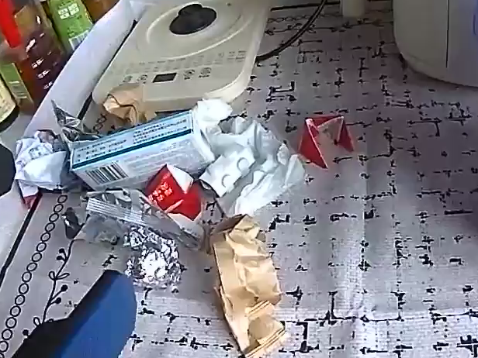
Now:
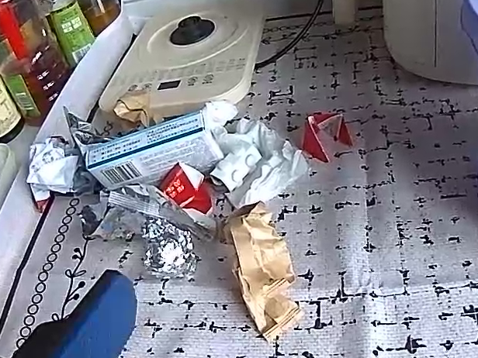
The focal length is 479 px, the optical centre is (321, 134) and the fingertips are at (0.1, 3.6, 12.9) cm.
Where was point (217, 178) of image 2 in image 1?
[206, 182]
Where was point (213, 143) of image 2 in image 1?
[204, 145]
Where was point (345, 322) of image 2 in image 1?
[333, 347]
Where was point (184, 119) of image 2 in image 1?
[172, 120]
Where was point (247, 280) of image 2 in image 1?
[230, 298]
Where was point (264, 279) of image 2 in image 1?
[248, 298]
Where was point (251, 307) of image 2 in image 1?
[233, 326]
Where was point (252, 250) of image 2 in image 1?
[235, 268]
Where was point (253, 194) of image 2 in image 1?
[242, 202]
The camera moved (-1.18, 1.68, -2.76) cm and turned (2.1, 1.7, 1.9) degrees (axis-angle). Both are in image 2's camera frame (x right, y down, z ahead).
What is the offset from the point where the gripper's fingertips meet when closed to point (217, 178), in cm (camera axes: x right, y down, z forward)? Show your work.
In image 1: (206, 182)
Lens distortion: small
Without the rotation = (206, 182) rotated by (-2.1, -1.7, -1.9) degrees = (192, 204)
Parallax in y = 204 − 178 = 26 px
Pixels from centre = 204 − 134 = 70 px
Depth = (focal length × move down − pixels from centre × move ahead) / parallax = (479 × 1.68 − 70 × (-2.76)) / 26 = (804.72 − (-193.2)) / 26 = 997.92 / 26 = 38.4 cm
Right of the camera ≈ -8.5 cm
Down from the camera ≈ 3.6 cm
Offset = (right, down, depth) − fingertips = (-8.5, 3.6, 38.4) − (0.1, 3.6, 12.9) = (-8.6, 0.0, 25.5) cm
Between the fingers? no
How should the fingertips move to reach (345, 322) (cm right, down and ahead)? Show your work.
In image 1: (333, 347)
Lens distortion: too large to triangulate
Estimated depth ≈ 29.1 cm
Right of the camera ≈ 1.6 cm
Down from the camera ≈ 12.1 cm
Offset = (right, down, depth) − fingertips = (1.6, 12.1, 29.1) − (0.1, 3.6, 12.9) = (1.5, 8.5, 16.2) cm
Between the fingers? no
